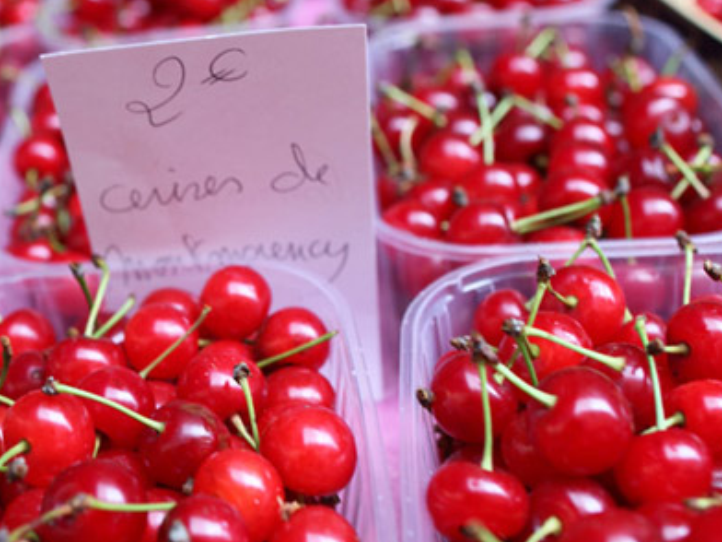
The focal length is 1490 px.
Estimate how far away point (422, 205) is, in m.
0.371
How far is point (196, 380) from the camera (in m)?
0.311
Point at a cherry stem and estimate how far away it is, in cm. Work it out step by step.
Location: (102, 400)
Edges: (46, 382), (163, 426)
Size in pixels = √((163 - 46)² + (426 - 382)²) = 125 px
Actual size ≈ 2.4 cm
Distance = focal length × actual size / size in pixels = 1490 × 2.4 / 125 = 28.6 cm
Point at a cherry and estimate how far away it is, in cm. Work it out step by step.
Location: (476, 500)
Edges: (428, 491), (527, 509)
Size in pixels = √((527 - 428)² + (509 - 491)²) = 101 px
Actual size ≈ 1.9 cm
Distance = focal length × actual size / size in pixels = 1490 × 1.9 / 101 = 28.0 cm
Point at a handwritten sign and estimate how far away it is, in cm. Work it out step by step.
Location: (229, 155)
Edges: (52, 93), (372, 207)
Size in pixels = √((372 - 52)² + (207 - 93)²) = 340 px
Actual size ≈ 7.9 cm
Distance = focal length × actual size / size in pixels = 1490 × 7.9 / 340 = 34.6 cm
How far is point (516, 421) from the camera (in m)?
0.286
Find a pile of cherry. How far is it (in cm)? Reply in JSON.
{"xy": [113, 439], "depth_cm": 30.6}
